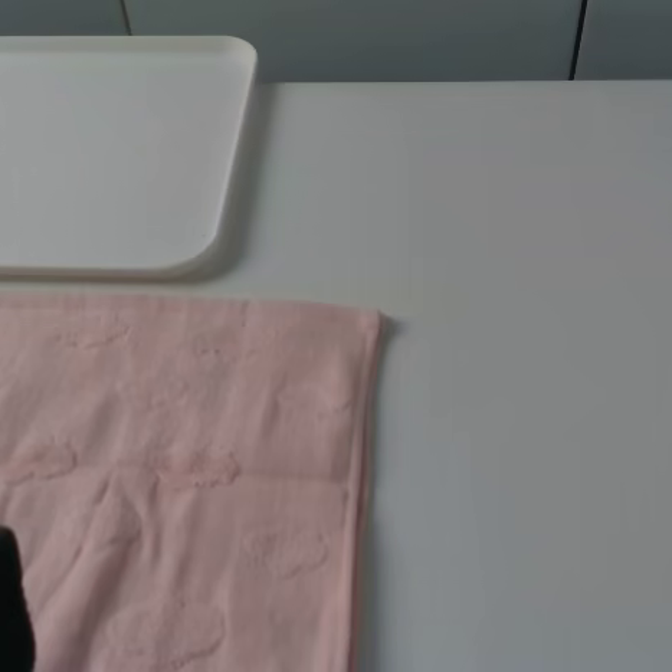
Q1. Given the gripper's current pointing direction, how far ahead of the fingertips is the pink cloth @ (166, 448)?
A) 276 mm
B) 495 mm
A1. A

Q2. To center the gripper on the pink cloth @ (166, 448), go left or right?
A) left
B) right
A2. A

